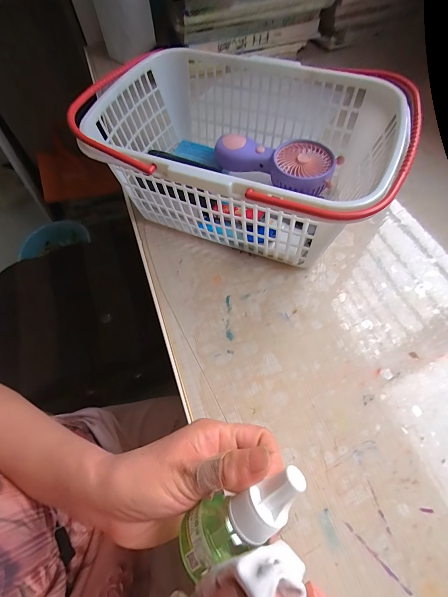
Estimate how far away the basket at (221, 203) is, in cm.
31.4
